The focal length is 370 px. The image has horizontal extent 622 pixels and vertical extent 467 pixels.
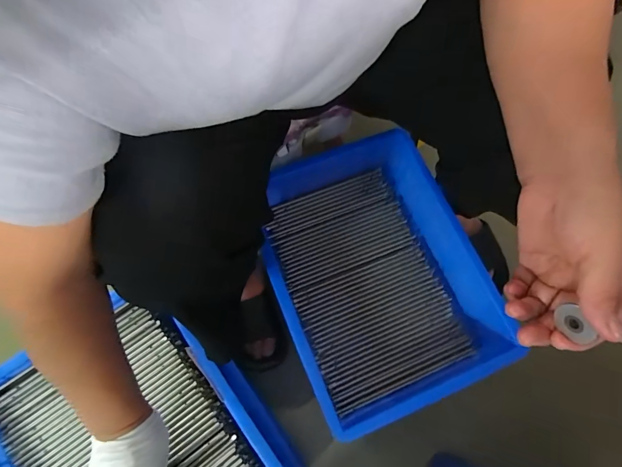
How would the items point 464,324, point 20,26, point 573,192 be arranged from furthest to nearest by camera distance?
point 464,324
point 573,192
point 20,26

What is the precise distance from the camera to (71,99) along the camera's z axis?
208mm

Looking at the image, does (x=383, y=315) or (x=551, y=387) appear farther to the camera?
(x=551, y=387)

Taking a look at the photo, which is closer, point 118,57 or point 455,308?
point 118,57

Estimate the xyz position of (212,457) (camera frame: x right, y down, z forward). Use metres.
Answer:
(-0.135, 0.306, 0.501)

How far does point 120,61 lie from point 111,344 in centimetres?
28.3

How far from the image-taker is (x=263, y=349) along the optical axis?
64.6 centimetres

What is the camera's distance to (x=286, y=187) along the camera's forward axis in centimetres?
62.8

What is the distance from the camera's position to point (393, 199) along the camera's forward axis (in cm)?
69.5

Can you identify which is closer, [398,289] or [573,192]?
[573,192]

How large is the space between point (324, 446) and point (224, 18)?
700 millimetres

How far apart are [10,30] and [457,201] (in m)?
0.594

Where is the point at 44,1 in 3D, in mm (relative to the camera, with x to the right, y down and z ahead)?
(-121, -106, 167)

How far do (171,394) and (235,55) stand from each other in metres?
0.465

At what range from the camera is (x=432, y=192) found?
0.621 metres

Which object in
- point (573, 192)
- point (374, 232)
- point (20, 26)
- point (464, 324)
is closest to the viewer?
point (20, 26)

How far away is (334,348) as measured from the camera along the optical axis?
1.984ft

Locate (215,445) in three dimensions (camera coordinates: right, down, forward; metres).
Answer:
(-0.132, 0.293, 0.506)

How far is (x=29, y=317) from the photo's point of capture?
28.4cm

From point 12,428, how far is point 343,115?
0.689 m

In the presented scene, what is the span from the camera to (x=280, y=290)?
544 millimetres

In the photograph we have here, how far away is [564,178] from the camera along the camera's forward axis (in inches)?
10.40

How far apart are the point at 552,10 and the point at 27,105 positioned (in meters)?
0.387
